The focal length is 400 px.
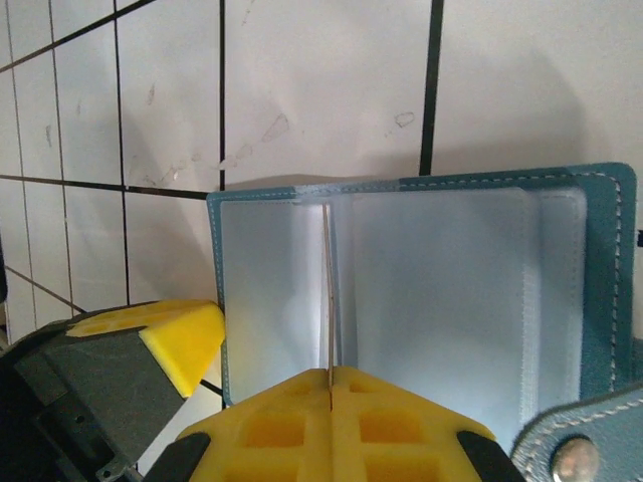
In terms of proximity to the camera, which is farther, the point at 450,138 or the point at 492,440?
the point at 450,138

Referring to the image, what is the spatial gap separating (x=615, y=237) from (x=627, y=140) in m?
0.02

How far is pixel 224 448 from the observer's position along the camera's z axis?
0.06 m

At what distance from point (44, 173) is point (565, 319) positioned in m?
0.38

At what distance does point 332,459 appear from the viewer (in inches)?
2.26

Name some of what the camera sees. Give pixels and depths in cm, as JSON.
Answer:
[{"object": "credit cards", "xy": [330, 291], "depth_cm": 14.1}]

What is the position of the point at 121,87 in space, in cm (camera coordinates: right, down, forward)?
(-11.9, -9.4, 23.4)

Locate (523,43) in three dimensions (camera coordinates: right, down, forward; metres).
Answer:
(0.052, -0.052, 0.101)

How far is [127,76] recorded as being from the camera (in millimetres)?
228

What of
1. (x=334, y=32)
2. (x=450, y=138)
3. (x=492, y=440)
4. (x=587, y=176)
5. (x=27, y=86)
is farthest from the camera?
(x=27, y=86)

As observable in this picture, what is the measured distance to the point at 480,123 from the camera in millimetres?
110

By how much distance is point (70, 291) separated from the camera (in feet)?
1.06

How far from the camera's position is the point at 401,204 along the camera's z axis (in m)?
0.12

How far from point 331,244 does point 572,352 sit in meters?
0.08

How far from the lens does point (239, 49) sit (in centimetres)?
16.7

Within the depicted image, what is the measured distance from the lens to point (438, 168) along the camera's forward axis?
0.12 m

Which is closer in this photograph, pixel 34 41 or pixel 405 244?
pixel 405 244

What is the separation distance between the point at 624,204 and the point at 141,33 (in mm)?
233
